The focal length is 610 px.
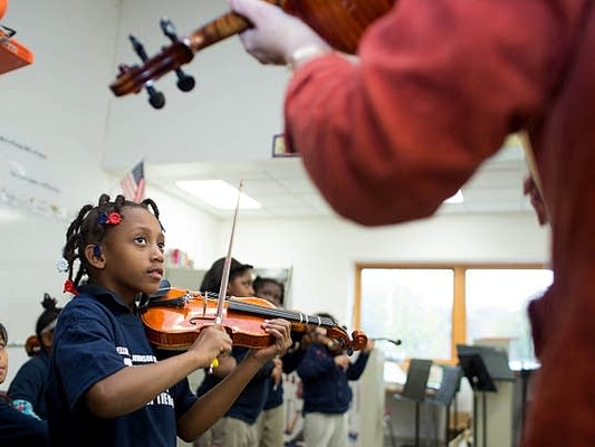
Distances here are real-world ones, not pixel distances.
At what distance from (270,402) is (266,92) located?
8.39ft

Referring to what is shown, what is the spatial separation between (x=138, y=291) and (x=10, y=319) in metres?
3.20

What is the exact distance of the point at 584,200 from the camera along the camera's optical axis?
48 centimetres

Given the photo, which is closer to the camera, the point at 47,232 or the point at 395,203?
the point at 395,203

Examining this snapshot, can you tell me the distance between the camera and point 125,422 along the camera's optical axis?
132 centimetres

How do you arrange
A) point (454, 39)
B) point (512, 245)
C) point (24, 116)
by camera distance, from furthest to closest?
point (512, 245) → point (24, 116) → point (454, 39)

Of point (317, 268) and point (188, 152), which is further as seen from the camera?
point (317, 268)

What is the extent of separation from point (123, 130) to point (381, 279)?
396 centimetres

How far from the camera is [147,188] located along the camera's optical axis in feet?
20.5

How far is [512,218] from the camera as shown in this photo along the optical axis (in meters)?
7.19

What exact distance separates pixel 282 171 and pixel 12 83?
2349 millimetres

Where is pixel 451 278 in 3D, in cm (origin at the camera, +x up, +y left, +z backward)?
(-69, -193, -766)

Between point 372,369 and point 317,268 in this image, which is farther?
point 317,268

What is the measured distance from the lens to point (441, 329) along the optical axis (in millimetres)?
7600

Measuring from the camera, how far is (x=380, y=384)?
5.59 metres

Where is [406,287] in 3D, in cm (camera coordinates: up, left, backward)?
(-82, -140, -784)

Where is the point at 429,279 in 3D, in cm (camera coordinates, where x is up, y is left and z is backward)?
(-72, -167, -777)

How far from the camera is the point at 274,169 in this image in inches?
216

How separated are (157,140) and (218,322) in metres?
4.16

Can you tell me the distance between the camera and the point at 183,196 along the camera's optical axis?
691 centimetres

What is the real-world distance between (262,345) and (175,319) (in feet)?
0.89

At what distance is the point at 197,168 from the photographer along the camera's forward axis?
5.43 meters

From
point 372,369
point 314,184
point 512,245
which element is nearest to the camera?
point 314,184
